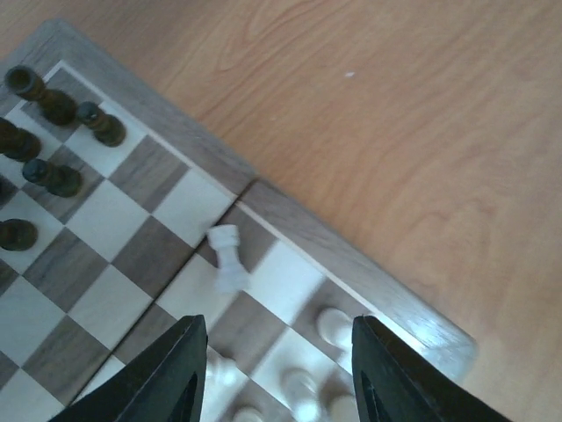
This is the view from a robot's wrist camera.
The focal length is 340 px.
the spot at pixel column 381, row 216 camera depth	20.5 centimetres
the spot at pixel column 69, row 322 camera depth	16.2 centimetres
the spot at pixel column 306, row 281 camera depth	17.2 centimetres
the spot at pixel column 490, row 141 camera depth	21.6 centimetres
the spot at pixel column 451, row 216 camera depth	20.7 centimetres
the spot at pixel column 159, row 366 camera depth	6.4 centimetres
